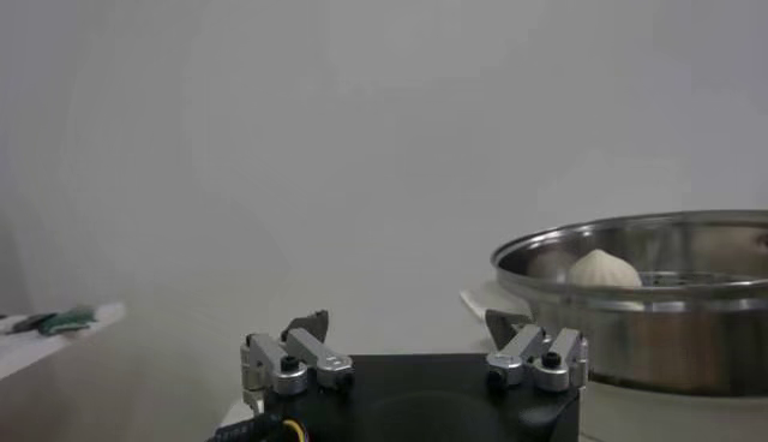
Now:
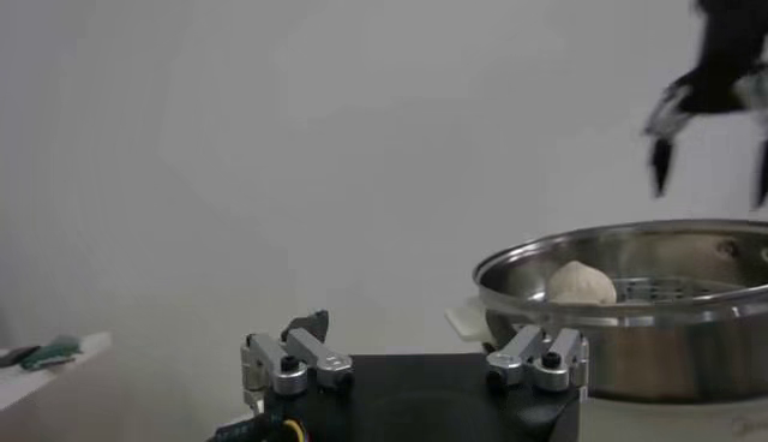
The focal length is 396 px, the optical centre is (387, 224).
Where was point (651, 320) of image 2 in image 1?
[681, 305]
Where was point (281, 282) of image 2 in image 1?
[294, 263]
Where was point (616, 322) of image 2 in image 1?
[642, 307]
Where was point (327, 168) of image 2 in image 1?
[344, 149]
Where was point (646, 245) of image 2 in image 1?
[676, 237]
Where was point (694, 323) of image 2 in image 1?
[729, 311]
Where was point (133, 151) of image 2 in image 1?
[154, 126]
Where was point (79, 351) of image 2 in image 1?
[94, 319]
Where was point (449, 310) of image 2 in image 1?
[463, 292]
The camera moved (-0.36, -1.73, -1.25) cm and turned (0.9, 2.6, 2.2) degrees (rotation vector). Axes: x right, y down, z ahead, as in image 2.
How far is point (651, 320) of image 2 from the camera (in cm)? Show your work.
In image 1: (681, 305)
Lens distortion: small
Corrected for the turn = (681, 305) rotated by (-0.9, -2.6, -2.2) degrees = (658, 298)
Shift in y = 298 - 320 = -22 px
Pixels from centre = 298 - 224 = 74 px
Depth = (focal length * move down - pixels from centre * move ahead) / shift = (396 * (-1.73) - 74 * (-1.25)) / (-22) = (-685.08 - (-92.5)) / (-22) = -592.58 / (-22) = 26.9 cm
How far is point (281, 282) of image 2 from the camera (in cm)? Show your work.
In image 1: (294, 263)
Lens distortion: small
Corrected for the turn = (294, 263) rotated by (-0.9, -2.6, -2.2) degrees = (276, 274)
Shift in y = 274 - 282 = -8 px, too small to triangulate
Estimated depth: about 67.3 cm
